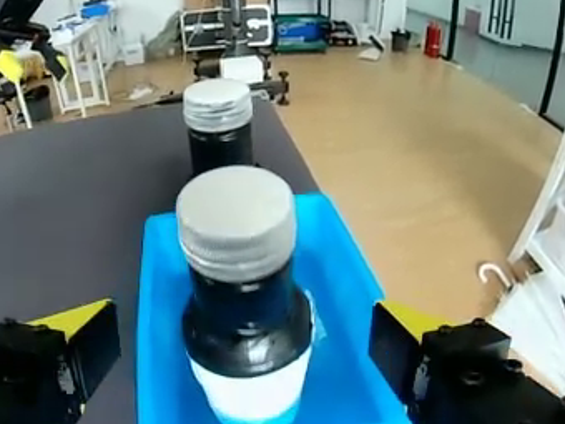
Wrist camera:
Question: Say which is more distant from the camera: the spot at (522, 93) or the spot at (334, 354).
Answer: The spot at (522, 93)

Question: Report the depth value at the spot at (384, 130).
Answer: 222.6 cm

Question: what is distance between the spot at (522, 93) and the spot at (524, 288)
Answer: 270.4 cm

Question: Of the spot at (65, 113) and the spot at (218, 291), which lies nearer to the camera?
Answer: The spot at (218, 291)

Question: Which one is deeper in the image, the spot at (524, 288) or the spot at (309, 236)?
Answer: The spot at (524, 288)

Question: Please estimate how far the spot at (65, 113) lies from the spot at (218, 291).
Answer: 304.7 cm

